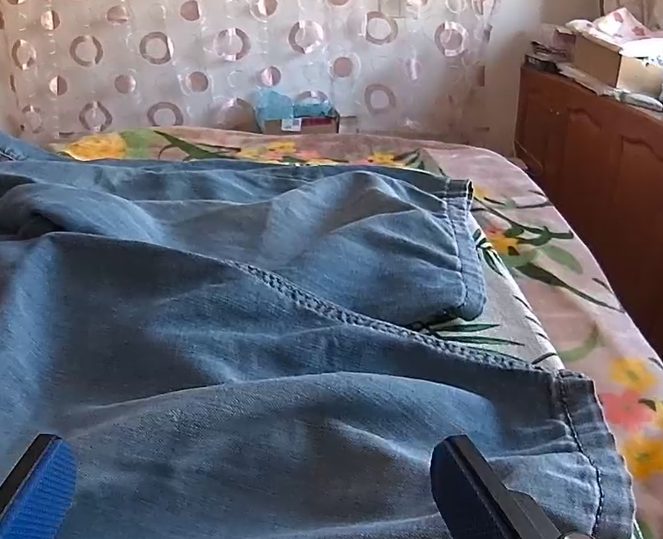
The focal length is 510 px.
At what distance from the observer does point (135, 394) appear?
0.145 m

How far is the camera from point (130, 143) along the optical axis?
1.321m

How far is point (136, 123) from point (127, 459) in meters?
2.161

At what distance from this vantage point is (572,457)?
13.8cm

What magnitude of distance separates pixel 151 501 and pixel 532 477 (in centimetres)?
10.4

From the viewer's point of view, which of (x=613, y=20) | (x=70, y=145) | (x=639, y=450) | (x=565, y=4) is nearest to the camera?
(x=639, y=450)

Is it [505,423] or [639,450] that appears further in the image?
[639,450]

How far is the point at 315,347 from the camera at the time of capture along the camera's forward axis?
0.552ft

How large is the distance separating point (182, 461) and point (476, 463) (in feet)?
0.248

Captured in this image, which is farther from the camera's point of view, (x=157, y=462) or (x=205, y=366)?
(x=205, y=366)

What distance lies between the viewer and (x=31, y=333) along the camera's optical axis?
156 millimetres

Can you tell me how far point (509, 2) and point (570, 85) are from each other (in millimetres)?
513

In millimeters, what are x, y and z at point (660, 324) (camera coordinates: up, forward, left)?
(-130, 1188, -917)

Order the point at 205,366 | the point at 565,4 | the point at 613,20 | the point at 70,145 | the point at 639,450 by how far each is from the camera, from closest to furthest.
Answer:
the point at 205,366 < the point at 639,450 < the point at 70,145 < the point at 613,20 < the point at 565,4

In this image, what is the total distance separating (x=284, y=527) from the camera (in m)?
0.117

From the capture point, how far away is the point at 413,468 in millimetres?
131

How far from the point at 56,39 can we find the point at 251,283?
221.9cm

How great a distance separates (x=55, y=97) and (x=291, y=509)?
231.4 centimetres

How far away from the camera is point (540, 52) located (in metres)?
1.890

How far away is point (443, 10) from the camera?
72.51 inches

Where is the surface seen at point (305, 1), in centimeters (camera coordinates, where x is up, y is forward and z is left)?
(107.6, 184.3, 6.9)

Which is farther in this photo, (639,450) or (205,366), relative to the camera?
(639,450)

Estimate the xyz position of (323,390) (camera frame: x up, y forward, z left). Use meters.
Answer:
(-0.035, 0.144, 0.002)
